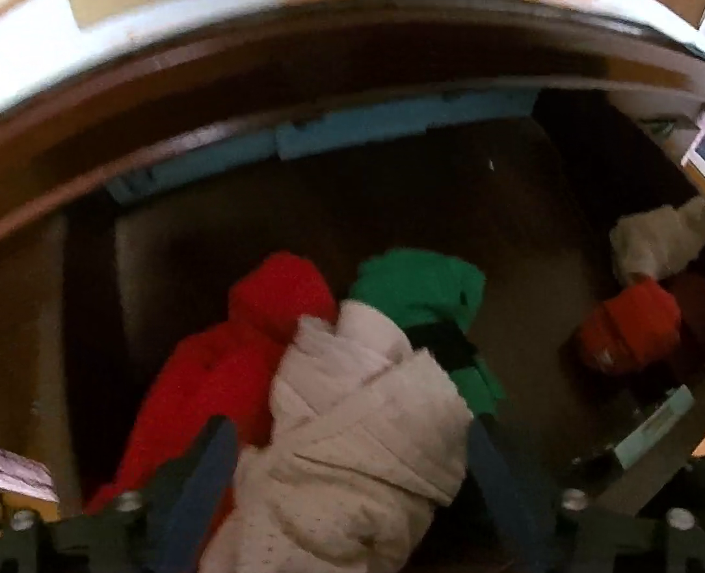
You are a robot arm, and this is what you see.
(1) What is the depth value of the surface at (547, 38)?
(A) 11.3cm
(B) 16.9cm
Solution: B
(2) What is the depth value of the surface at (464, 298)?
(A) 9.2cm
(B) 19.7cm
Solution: B
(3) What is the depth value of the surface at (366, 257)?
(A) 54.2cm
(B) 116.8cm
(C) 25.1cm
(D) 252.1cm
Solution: C
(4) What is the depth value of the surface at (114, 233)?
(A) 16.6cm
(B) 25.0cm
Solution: B
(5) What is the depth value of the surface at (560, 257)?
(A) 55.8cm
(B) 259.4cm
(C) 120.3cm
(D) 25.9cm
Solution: D
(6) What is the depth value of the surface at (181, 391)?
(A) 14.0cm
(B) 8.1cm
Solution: A
